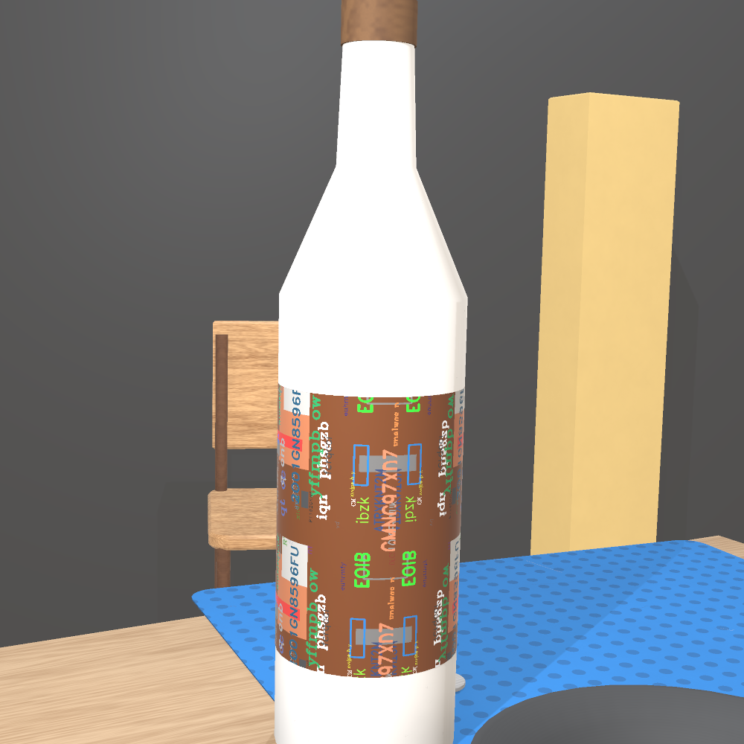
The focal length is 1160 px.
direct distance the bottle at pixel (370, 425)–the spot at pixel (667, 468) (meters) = 2.69
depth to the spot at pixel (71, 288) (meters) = 2.74
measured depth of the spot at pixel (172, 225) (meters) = 2.75
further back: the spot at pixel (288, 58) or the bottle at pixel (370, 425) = spot at pixel (288, 58)
